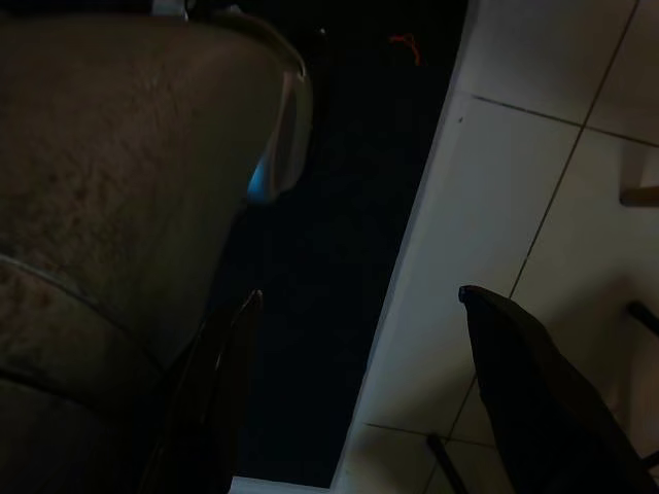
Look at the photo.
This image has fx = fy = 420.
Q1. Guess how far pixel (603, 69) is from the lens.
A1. It's roughly 65.9 cm from the lens.

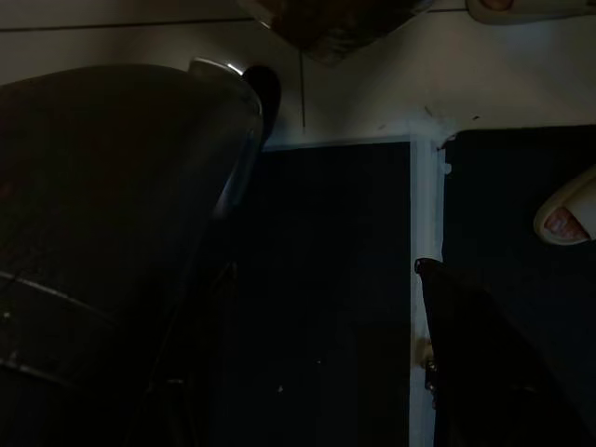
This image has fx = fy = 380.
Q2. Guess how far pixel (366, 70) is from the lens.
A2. It's roughly 54.8 cm from the lens.

